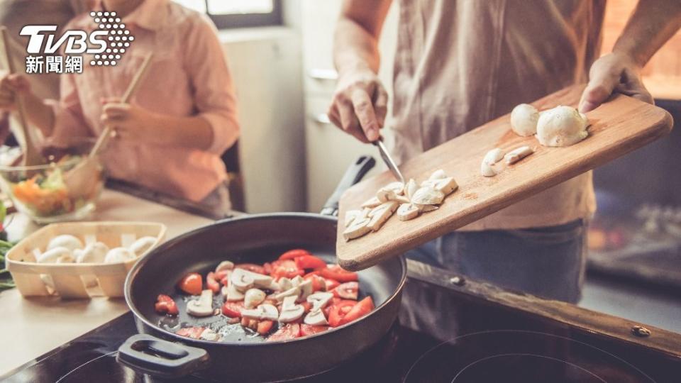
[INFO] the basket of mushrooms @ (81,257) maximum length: 18.1 cm
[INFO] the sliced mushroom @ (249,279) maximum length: 4.5 cm
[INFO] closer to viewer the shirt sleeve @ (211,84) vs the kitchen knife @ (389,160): The kitchen knife
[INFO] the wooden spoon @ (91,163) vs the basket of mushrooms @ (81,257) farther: The wooden spoon
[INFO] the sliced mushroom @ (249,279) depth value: 89.3 cm
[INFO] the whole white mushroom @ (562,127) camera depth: 79.9 cm
